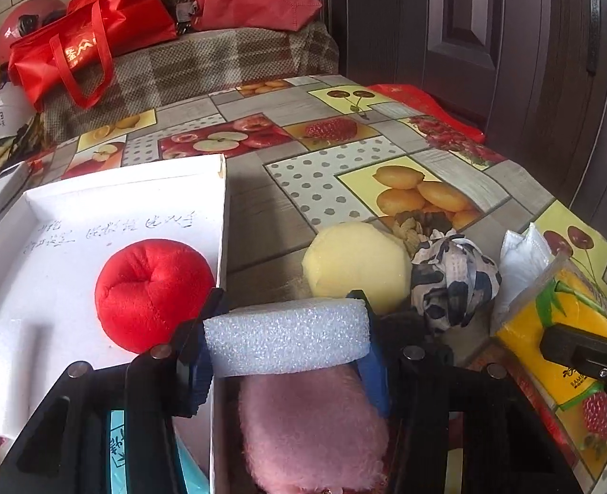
Find the depth of pixel (x=339, y=325). Give it in cm.

approx. 8.9 centimeters

Identify whichever of pixel (x=309, y=121) and pixel (x=260, y=320) lies farther from the camera.

pixel (x=309, y=121)

How far does pixel (x=355, y=356) lie from the point of view of this shot, in cm?

approx. 8.8 centimeters

